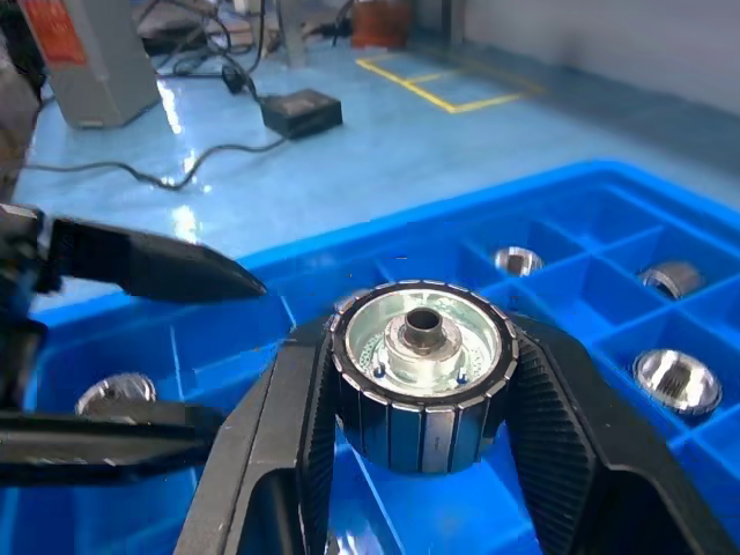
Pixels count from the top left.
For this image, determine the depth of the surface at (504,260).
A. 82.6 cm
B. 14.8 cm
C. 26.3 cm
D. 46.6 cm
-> C. 26.3 cm
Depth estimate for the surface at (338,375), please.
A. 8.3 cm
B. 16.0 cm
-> A. 8.3 cm
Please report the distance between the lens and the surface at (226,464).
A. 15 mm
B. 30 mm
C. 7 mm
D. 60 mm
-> D. 60 mm
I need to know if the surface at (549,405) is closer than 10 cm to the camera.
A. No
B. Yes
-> B. Yes
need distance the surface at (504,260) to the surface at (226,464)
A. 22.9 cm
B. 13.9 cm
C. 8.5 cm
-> A. 22.9 cm
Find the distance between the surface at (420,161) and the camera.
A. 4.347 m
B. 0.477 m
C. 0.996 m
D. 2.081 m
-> B. 0.477 m
